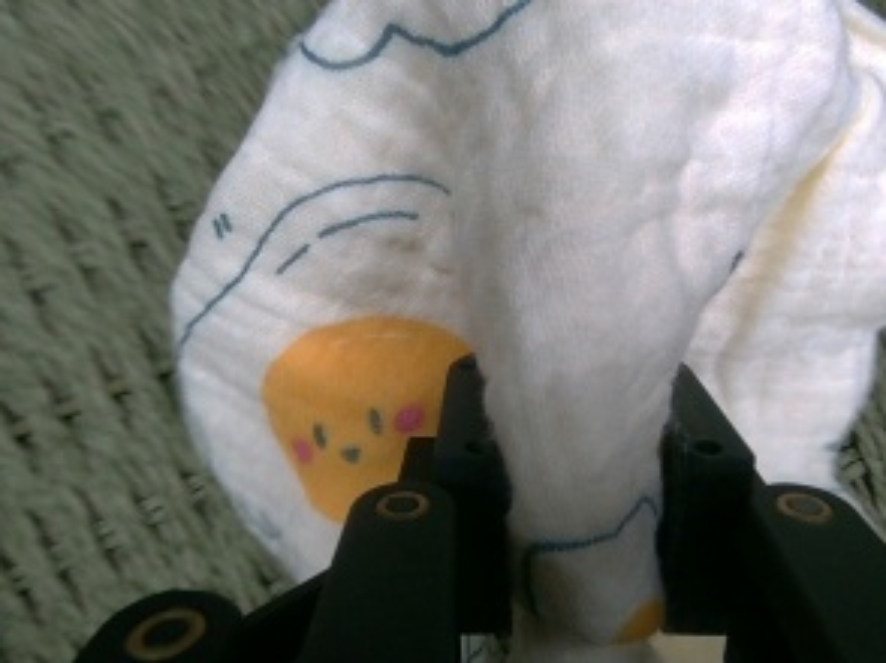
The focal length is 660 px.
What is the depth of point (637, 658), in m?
0.08
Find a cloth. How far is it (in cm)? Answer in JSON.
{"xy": [601, 191], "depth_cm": 7.6}
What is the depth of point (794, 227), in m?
0.09
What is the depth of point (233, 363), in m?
0.10
